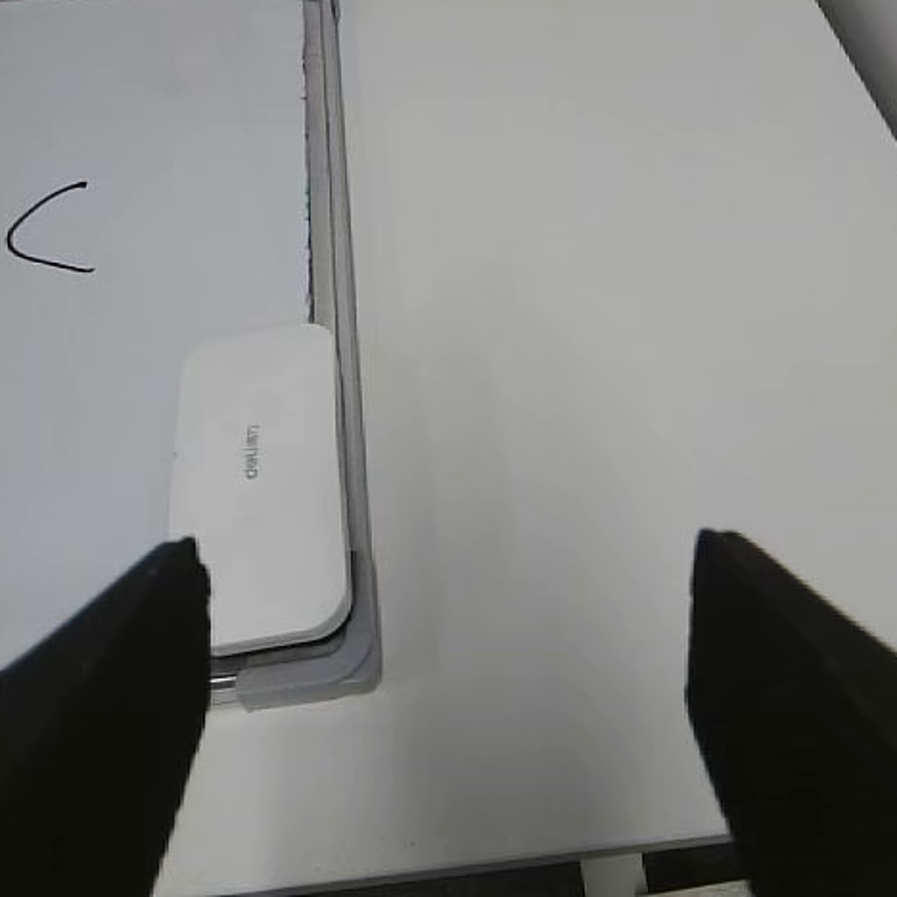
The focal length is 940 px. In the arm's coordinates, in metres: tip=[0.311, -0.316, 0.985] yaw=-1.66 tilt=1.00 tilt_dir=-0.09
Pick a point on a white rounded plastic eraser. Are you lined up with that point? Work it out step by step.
White rounded plastic eraser: at (261, 483)
Going straight down, the gripper lands at: (442, 844)
Offset right in the picture ≈ -0.061 m
Offset up in the picture ≈ 0.113 m
Picture right, in the arm's axes = (cos(yaw), sin(yaw)) = (cos(-1.66), sin(-1.66)) = (-0.089, -0.996)
Picture up, in the arm's axes = (-sin(yaw), cos(yaw)) = (0.996, -0.089)
Move = offset right · picture right + offset up · picture up = -0.061 · (-0.089, -0.996) + 0.113 · (0.996, -0.089) = (0.118, 0.051) m
New position = tip + move = (0.311, -0.316) + (0.118, 0.051) = (0.429, -0.265) m
Length of the move = √(0.118² + 0.051²) = 0.129 m
Lined up (within 0.02 m)? 0.129 ≥ 0.02, so no
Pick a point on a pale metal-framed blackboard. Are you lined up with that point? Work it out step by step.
Pale metal-framed blackboard: at (69, 459)
Going straight down, the gripper lands at: (442, 844)
Offset right in the picture ≈ -0.147 m
Offset up in the picture ≈ 0.146 m
Picture right, in the arm's axes = (cos(yaw), sin(yaw)) = (cos(-1.66), sin(-1.66)) = (-0.089, -0.996)
Picture up, in the arm's axes = (-sin(yaw), cos(yaw)) = (0.996, -0.089)
Move = offset right · picture right + offset up · picture up = -0.147 · (-0.089, -0.996) + 0.146 · (0.996, -0.089) = (0.158, 0.133) m
New position = tip + move = (0.311, -0.316) + (0.158, 0.133) = (0.469, -0.183) m
Length of the move = √(0.158² + 0.133²) = 0.207 m
Lined up (within 0.02 m)? 0.207 ≥ 0.02, so no
